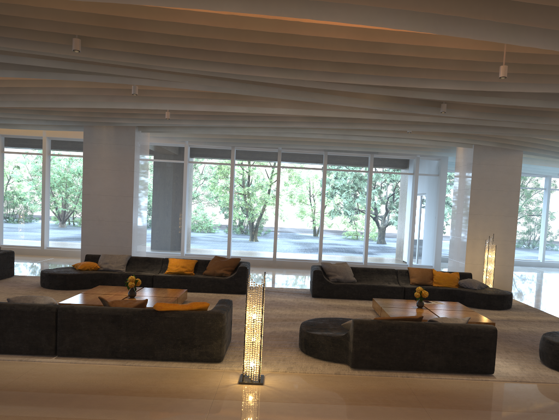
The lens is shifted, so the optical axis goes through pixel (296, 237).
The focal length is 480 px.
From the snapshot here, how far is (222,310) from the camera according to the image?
18.6 ft

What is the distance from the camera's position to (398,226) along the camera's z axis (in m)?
14.8

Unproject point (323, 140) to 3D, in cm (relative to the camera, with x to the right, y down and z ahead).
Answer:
(77, -268, 1338)

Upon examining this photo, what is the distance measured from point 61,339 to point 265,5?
4141 millimetres

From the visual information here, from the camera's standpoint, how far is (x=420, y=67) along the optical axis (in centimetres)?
610

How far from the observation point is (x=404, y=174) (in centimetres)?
1469

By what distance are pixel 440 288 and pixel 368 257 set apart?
498cm

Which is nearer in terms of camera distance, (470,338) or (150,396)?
(150,396)

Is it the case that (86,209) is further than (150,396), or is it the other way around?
(86,209)

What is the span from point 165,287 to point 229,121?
147 inches

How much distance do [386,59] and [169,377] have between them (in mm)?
4552

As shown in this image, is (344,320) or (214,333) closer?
(214,333)

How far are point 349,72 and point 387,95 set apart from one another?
163 centimetres

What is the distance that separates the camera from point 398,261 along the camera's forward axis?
48.8ft

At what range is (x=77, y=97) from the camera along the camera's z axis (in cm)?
899

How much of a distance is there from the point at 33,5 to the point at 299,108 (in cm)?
454

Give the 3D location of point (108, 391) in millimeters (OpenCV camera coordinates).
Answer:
(-1789, 1462, 4609)

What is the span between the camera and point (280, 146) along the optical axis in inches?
546

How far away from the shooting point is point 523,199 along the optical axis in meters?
18.7

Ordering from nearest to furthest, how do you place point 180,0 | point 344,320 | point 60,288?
1. point 180,0
2. point 344,320
3. point 60,288

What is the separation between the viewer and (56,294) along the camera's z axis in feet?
29.2

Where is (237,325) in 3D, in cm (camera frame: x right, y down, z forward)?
(-89, 132, 729)

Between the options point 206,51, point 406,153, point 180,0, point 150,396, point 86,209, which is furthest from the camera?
point 406,153
